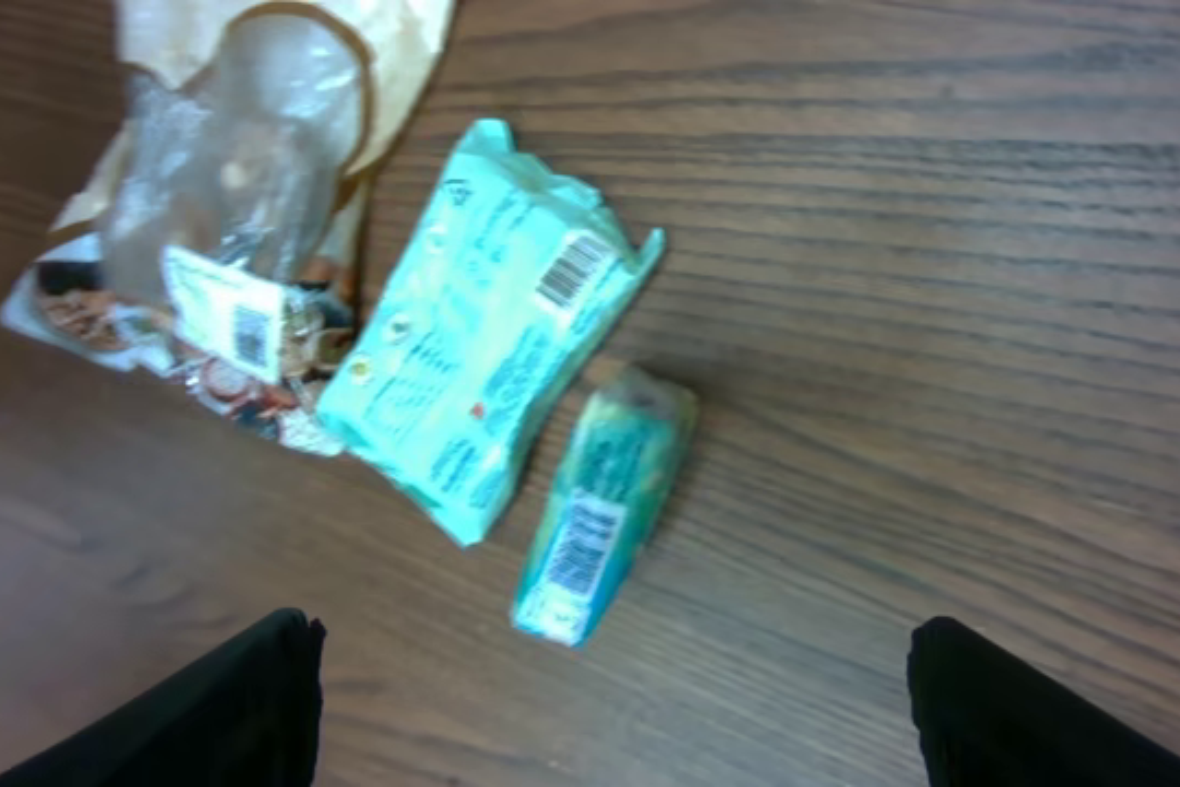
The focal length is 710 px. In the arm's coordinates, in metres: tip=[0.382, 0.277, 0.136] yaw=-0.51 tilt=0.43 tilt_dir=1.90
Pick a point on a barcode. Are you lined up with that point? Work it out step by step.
Barcode: pixel (588, 252)
Where the gripper would land: (779, 440)
Error right in the image ≈ -0.058 m
Error up in the image ≈ 0.059 m
Image right, in the arm's axes = (cos(yaw), sin(yaw)) = (cos(-0.51), sin(-0.51)) = (0.873, -0.488)
Image up, in the arm's axes = (-sin(yaw), cos(yaw)) = (0.488, 0.873)
Move = error right * image right + error up * image up = -0.058 * (0.873, -0.488) + 0.059 * (0.488, 0.873) = (-0.022, 0.080) m
New position = tip + move = (0.382, 0.277) + (-0.022, 0.080) = (0.360, 0.357) m
Distance to move = sqrt((-0.022)^2 + 0.080^2) = 0.083 m
Lined up (within 0.02 m)? 0.083 >= 0.02, so no
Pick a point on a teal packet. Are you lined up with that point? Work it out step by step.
Teal packet: pixel (516, 280)
Where the gripper would land: (779, 440)
Error right in the image ≈ -0.081 m
Error up in the image ≈ 0.050 m
Image right, in the arm's axes = (cos(yaw), sin(yaw)) = (cos(-0.51), sin(-0.51)) = (0.873, -0.488)
Image up, in the arm's axes = (-sin(yaw), cos(yaw)) = (0.488, 0.873)
Move = error right * image right + error up * image up = -0.081 * (0.873, -0.488) + 0.050 * (0.488, 0.873) = (-0.046, 0.083) m
New position = tip + move = (0.382, 0.277) + (-0.046, 0.083) = (0.336, 0.360) m
Distance to move = sqrt((-0.046)^2 + 0.083^2) = 0.095 m
Lined up (within 0.02 m)? 0.095 >= 0.02, so no
